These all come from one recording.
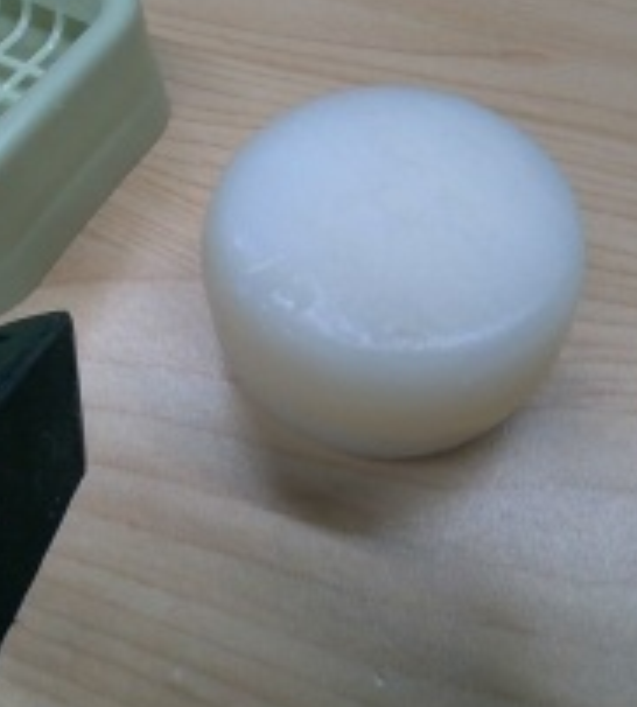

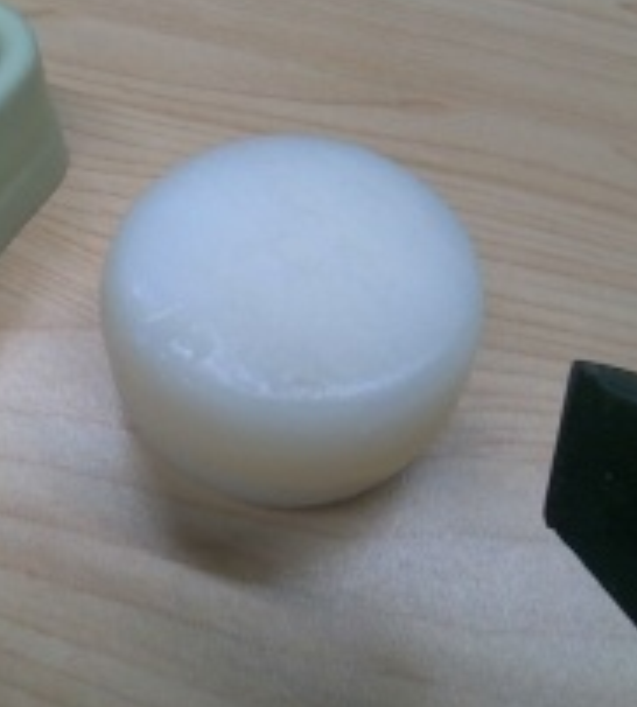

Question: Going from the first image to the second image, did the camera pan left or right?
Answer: Right

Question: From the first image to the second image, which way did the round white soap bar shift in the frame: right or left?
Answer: Left

